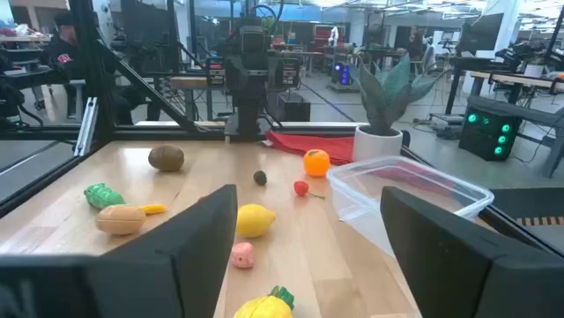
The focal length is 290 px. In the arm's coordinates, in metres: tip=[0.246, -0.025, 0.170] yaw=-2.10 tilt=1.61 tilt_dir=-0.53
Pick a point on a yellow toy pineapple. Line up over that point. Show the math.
Yellow toy pineapple: pixel (273, 306)
Where the gripper would land: below the picture
Error right in the picture ≈ -0.013 m
Error up in the picture ≈ 0.089 m
Picture right, in the arm's axes = (cos(yaw), sin(yaw)) = (cos(-2.10), sin(-2.10)) = (-0.505, -0.863)
Picture up, in the arm's axes = (-sin(yaw), cos(yaw)) = (0.863, -0.505)
Move = error right × picture right + error up × picture up = -0.013 × (-0.505, -0.863) + 0.089 × (0.863, -0.505) = (0.083, -0.034) m
Goal = tip + move = (0.246, -0.025) + (0.083, -0.034) = (0.329, -0.059) m
Length of the move = √(0.083² + (-0.034)²) = 0.090 m
Lined up before moving (within 0.02 m)? 0.090 ≥ 0.02, so no
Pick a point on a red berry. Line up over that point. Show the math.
Red berry: pixel (300, 185)
Where the gripper would land: below the picture
Error right in the picture ≈ 0.027 m
Error up in the picture ≈ 0.350 m
Picture right, in the arm's axes = (cos(yaw), sin(yaw)) = (cos(-2.10), sin(-2.10)) = (-0.505, -0.863)
Picture up, in the arm's axes = (-sin(yaw), cos(yaw)) = (0.863, -0.505)
Move = error right × picture right + error up × picture up = 0.027 × (-0.505, -0.863) + 0.350 × (0.863, -0.505) = (0.288, -0.200) m
Goal = tip + move = (0.246, -0.025) + (0.288, -0.200) = (0.534, -0.225) m
Length of the move = √(0.288² + (-0.200)²) = 0.351 m
Lined up before moving (within 0.02 m)? 0.351 ≥ 0.02, so no
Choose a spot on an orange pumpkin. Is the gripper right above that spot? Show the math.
Orange pumpkin: pixel (315, 158)
Where the gripper would land: below the picture
Error right in the picture ≈ 0.060 m
Error up in the picture ≈ 0.424 m
Picture right, in the arm's axes = (cos(yaw), sin(yaw)) = (cos(-2.10), sin(-2.10)) = (-0.505, -0.863)
Picture up, in the arm's axes = (-sin(yaw), cos(yaw)) = (0.863, -0.505)
Move = error right × picture right + error up × picture up = 0.060 × (-0.505, -0.863) + 0.424 × (0.863, -0.505) = (0.336, -0.266) m
Goal = tip + move = (0.246, -0.025) + (0.336, -0.266) = (0.582, -0.291) m
Length of the move = √(0.336² + (-0.266)²) = 0.429 m
Lined up (within 0.02 m)? 0.429 ≥ 0.02, so no
